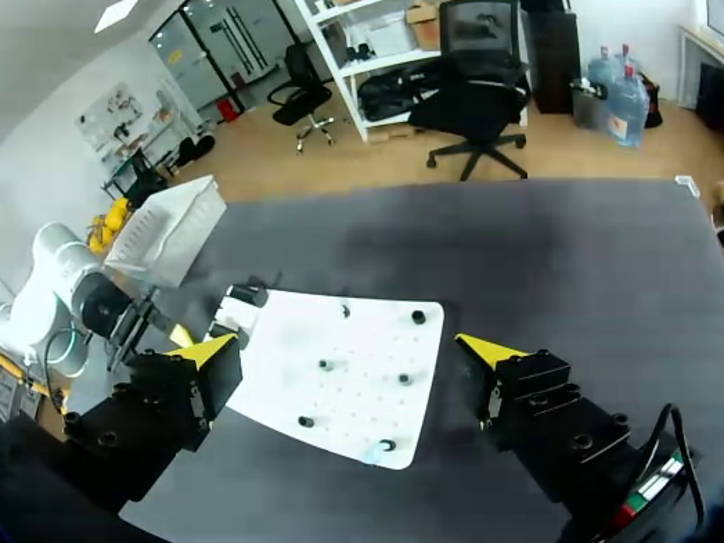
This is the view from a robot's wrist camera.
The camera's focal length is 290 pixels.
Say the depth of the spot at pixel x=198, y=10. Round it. The spot at pixel x=198, y=10 sits about 2.44 m away.
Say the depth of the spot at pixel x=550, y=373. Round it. The spot at pixel x=550, y=373 sits about 0.07 m away.
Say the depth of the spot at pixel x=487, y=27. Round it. The spot at pixel x=487, y=27 sits about 0.97 m away.
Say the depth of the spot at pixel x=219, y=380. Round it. The spot at pixel x=219, y=380 sits about 0.09 m away.
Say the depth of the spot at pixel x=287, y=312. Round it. The spot at pixel x=287, y=312 sits about 0.34 m away.
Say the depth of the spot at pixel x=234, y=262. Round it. The spot at pixel x=234, y=262 sits about 0.45 m away.
